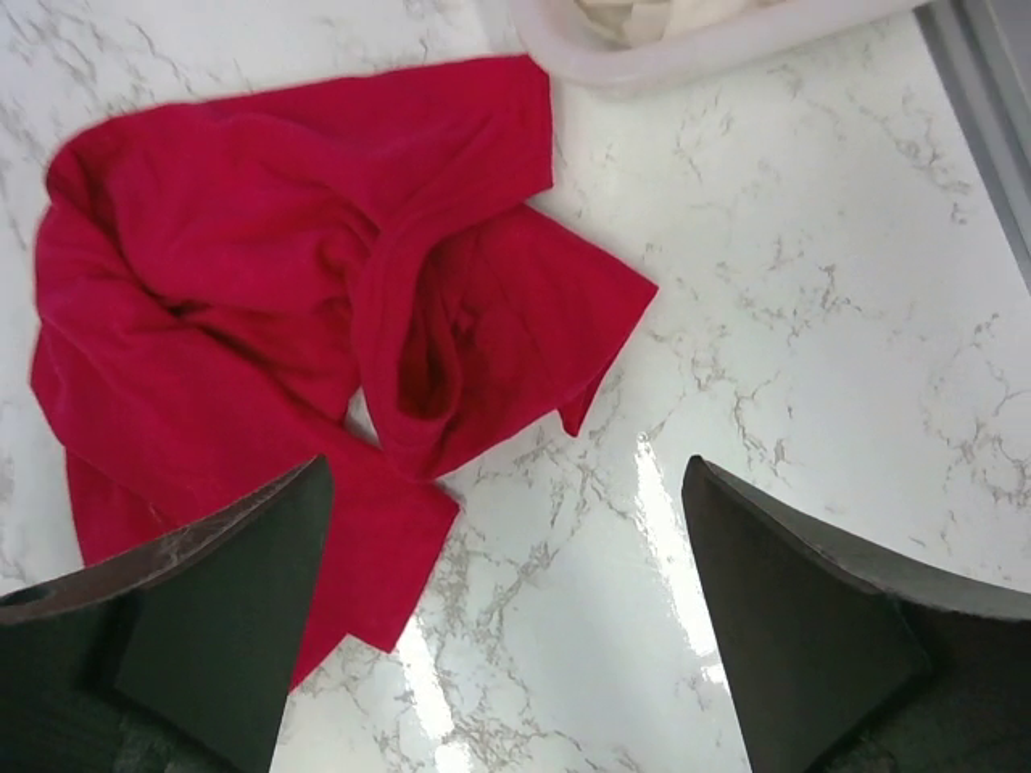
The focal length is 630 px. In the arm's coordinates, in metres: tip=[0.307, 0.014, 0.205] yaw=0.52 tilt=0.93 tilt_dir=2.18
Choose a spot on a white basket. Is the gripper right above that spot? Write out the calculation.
White basket: pixel (559, 41)
Spot straight below the gripper: (549, 447)
Gap right in the picture ≈ 0.011 m
Gap up in the picture ≈ 0.158 m
Picture right, in the arm's axes = (cos(yaw), sin(yaw)) = (cos(0.52), sin(0.52)) = (0.868, 0.497)
Picture up, in the arm's axes = (-sin(yaw), cos(yaw)) = (-0.497, 0.868)
Move = gap right × picture right + gap up × picture up = 0.011 × (0.868, 0.497) + 0.158 × (-0.497, 0.868) = (-0.069, 0.143) m
Goal = tip + move = (0.307, 0.014) + (-0.069, 0.143) = (0.238, 0.157) m
Length of the move = √((-0.069)² + 0.143²) = 0.159 m
Lined up (within 0.02 m)? 0.159 ≥ 0.02, so no
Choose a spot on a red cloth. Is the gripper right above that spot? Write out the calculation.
Red cloth: pixel (255, 256)
Spot straight below the gripper: (549, 447)
Gap right in the picture ≈ -0.145 m
Gap up in the picture ≈ 0.097 m
Picture right, in the arm's axes = (cos(yaw), sin(yaw)) = (cos(0.52), sin(0.52)) = (0.868, 0.497)
Picture up, in the arm's axes = (-sin(yaw), cos(yaw)) = (-0.497, 0.868)
Move = gap right × picture right + gap up × picture up = -0.145 × (0.868, 0.497) + 0.097 × (-0.497, 0.868) = (-0.174, 0.012) m
Goal = tip + move = (0.307, 0.014) + (-0.174, 0.012) = (0.133, 0.026) m
Length of the move = √((-0.174)² + 0.012²) = 0.174 m
Lined up (within 0.02 m)? 0.174 ≥ 0.02, so no
